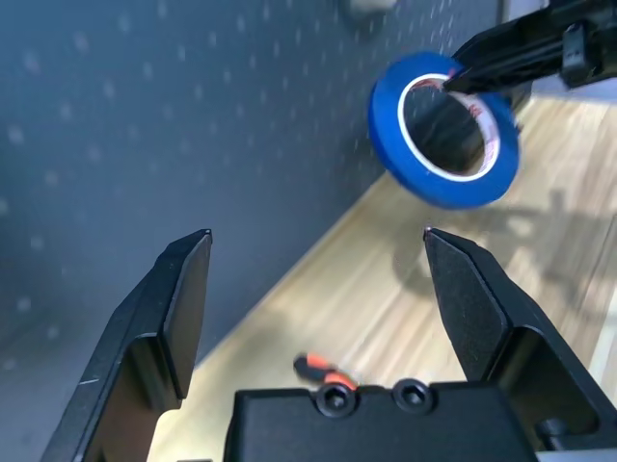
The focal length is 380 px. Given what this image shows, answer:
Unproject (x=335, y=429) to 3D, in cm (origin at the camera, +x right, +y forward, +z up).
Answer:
(0.4, 5.7, -2.9)

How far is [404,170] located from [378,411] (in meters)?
0.218

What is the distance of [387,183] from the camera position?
18.75 inches

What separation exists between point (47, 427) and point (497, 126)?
1.229ft

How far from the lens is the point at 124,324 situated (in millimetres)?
80

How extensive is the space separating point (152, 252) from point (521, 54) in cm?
28.4

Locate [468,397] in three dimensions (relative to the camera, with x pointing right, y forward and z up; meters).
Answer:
(0.026, 0.061, -0.027)

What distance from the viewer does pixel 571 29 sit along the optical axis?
236 mm

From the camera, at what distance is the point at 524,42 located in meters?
0.254

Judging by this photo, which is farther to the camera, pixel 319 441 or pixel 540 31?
pixel 540 31

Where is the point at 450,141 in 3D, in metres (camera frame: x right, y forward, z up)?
(0.185, 0.494, 0.119)

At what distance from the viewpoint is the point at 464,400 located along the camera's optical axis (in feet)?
0.199

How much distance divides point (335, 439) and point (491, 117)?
30.3cm

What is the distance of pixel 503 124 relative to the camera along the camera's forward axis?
298mm

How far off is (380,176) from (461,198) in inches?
8.86

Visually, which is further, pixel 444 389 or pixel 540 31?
pixel 540 31

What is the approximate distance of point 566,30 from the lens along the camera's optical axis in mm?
239

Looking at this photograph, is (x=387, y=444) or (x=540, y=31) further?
(x=540, y=31)

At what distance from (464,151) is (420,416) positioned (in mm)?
481

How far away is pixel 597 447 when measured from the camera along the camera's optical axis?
60 millimetres

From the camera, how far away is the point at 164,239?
262 millimetres
